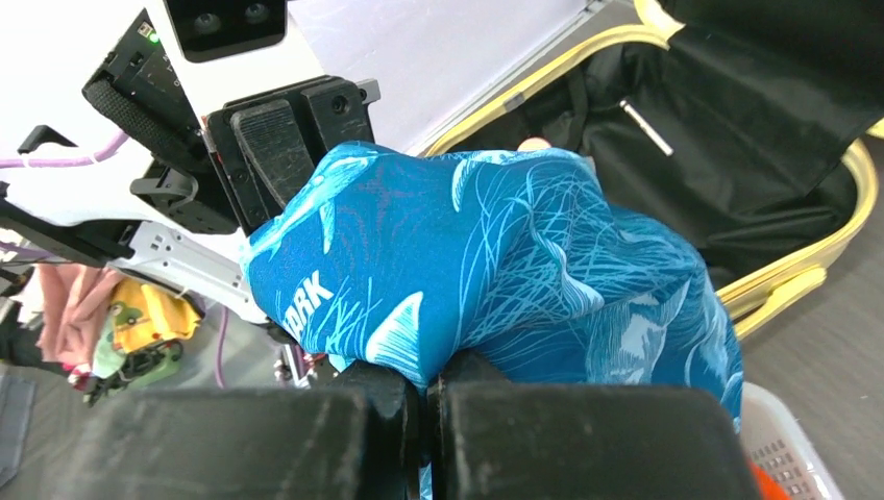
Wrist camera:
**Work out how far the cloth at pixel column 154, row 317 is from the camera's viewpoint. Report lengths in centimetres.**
88.6

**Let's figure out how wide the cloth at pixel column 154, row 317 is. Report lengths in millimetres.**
162

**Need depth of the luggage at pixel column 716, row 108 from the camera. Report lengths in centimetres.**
54.3

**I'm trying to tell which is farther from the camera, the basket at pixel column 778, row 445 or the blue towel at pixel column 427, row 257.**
basket

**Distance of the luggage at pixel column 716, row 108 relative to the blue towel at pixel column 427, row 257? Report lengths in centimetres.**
59.2

